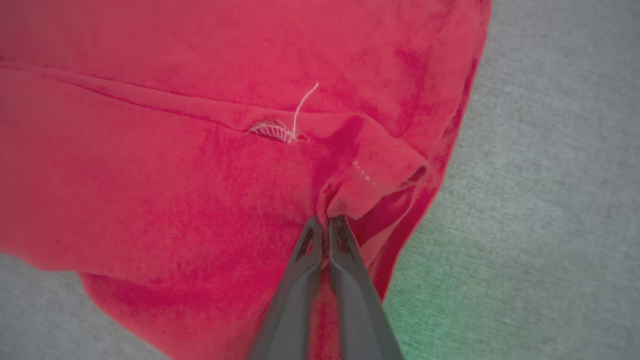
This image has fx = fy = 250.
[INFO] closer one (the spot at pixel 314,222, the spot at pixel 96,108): spot at pixel 314,222
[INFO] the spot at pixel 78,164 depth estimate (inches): 4.6
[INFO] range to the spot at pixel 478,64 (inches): 4.7
